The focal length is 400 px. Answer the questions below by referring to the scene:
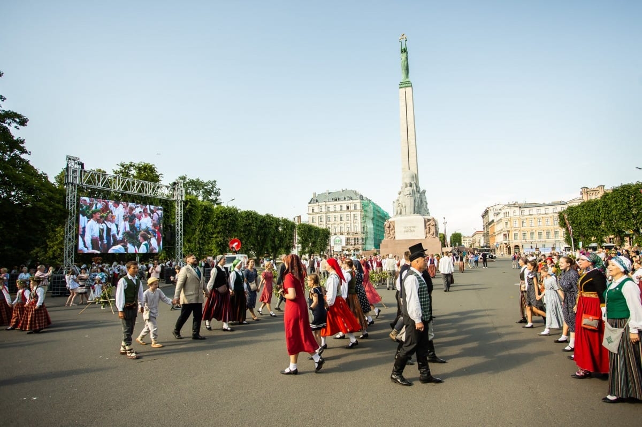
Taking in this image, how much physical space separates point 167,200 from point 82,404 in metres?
37.2

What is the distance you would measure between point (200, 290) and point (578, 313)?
7160 millimetres

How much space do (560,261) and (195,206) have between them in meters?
37.3

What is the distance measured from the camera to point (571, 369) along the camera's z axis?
5934mm

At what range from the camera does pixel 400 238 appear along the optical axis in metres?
34.0

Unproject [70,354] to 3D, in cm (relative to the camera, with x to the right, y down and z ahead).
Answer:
(-475, 267, 769)

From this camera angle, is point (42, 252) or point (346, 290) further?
point (42, 252)

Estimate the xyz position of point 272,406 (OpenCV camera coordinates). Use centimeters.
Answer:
(-57, 226, 475)

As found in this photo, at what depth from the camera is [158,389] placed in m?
5.48

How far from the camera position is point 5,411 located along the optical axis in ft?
15.7

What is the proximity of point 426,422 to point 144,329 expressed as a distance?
20.6ft

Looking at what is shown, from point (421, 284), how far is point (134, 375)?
14.9ft

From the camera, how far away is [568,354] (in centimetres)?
676

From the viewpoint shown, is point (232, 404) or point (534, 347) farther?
point (534, 347)

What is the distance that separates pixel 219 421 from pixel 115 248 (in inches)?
964

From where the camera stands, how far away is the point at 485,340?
26.1 feet

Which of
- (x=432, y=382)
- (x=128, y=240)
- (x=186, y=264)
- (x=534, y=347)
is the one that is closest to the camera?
(x=432, y=382)

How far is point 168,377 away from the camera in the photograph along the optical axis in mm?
6078

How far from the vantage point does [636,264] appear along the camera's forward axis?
34.1 feet

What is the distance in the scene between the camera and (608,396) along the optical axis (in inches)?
183

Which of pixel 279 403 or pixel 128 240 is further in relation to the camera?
pixel 128 240

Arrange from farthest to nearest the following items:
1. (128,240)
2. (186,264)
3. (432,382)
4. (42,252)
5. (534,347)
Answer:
(42,252), (128,240), (186,264), (534,347), (432,382)

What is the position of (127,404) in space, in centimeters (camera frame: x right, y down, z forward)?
(-236, 233, 493)
